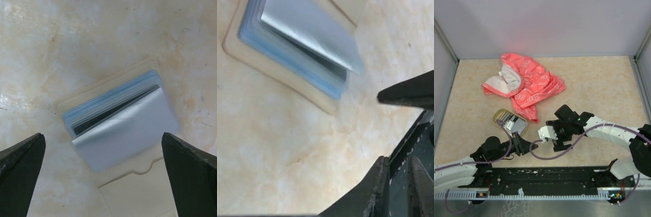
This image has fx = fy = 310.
Operator: Where along the depth axis is the holder at pixel x=297, y=37, counting from the camera, in cm?
Robot: 23.5 cm
Operator: Need depth of the point at x=300, y=114 from the camera. (Unit: cm)
Robot: 24.9 cm
Operator: Need depth of the point at x=265, y=174 from the camera. (Unit: cm)
Robot: 21.5 cm
Operator: Give me the range from the camera to the point at x=329, y=21. (Unit: cm)
Robot: 27.9 cm
Operator: From this vantage point, how far off is the point at x=319, y=120, in cm?
Robot: 26.2 cm
Operator: Is the point at x=288, y=157 at less than 10 cm from the camera?
Robot: No
Operator: Let me check the distance from the holder at pixel x=297, y=37 to the point at x=319, y=120. (Unit: cm)
Robot: 6.9 cm
Operator: need distance the point at x=254, y=79 to the point at x=288, y=157
(Unit: cm)
Robot: 5.9 cm
